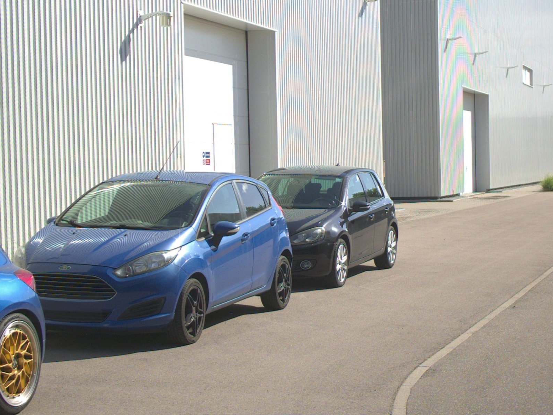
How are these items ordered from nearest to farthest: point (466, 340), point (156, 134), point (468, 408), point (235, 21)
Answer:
point (468, 408) → point (466, 340) → point (156, 134) → point (235, 21)

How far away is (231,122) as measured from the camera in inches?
987

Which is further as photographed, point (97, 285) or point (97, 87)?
point (97, 87)

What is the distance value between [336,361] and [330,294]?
4.60m

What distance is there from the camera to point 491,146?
5350 centimetres

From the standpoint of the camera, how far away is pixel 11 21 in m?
15.9

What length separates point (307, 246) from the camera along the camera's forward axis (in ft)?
46.9

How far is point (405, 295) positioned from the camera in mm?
14025

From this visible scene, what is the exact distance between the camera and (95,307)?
9693mm

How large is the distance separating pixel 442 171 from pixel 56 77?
27.8 m

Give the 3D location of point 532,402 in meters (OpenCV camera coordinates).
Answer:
(1.63, 1.24, 7.56)

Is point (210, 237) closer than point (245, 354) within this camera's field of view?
No

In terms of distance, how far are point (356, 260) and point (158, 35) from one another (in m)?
7.04

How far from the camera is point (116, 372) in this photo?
9.06m

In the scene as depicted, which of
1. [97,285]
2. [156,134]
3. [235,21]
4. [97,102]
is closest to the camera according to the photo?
[97,285]

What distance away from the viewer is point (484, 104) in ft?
175

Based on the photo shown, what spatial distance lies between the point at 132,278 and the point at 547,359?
134 inches

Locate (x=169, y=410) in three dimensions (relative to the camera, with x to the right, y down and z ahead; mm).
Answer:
(-687, 1291, 7588)

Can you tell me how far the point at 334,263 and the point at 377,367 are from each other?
16.7 feet

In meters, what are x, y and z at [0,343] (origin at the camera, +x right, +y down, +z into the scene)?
(-1.67, 0.82, 7.17)

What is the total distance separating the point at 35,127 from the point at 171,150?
4.44 meters

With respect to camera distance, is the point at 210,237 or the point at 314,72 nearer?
the point at 210,237

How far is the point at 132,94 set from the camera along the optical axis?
1925 centimetres
